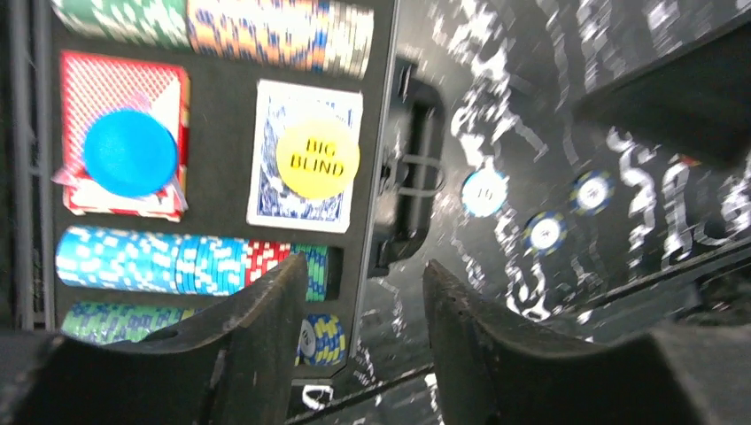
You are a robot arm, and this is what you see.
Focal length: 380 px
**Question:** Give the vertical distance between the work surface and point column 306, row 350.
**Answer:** It's 5.6 cm up.

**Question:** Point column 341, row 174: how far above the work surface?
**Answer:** Its height is 7.5 cm.

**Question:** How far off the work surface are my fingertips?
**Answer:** The tips are 17.0 cm up.

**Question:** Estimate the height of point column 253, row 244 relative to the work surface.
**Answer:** It's 5.7 cm up.

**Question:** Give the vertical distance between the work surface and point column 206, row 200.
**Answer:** It's 5.3 cm up.

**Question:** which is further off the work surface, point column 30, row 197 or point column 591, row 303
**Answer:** It's point column 30, row 197.

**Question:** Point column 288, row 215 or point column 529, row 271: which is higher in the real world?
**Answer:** Point column 288, row 215 is higher.

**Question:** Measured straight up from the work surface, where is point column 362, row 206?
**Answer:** Its height is 5.3 cm.

